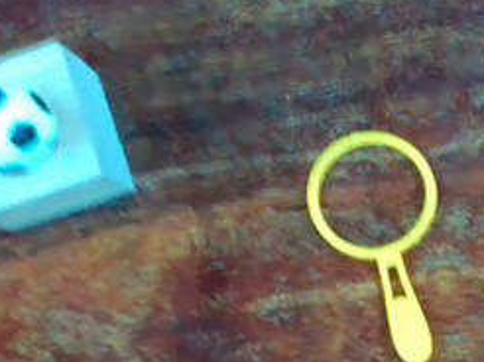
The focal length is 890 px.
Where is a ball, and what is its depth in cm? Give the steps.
Position in the image: (8, 119)
Edge pixels: (10, 87), (10, 174)
Size in pixels = 174 - 87 = 87 px
Real size: about 3.3 cm
Distance = focal length * real size / size in pixels = 890 * 3.3 / 87 = 33.8 cm
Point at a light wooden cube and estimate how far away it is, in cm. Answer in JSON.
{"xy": [81, 178], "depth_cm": 36.1}
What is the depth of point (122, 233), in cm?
42.0
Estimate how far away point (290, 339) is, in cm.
41.7
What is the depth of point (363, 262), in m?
0.418
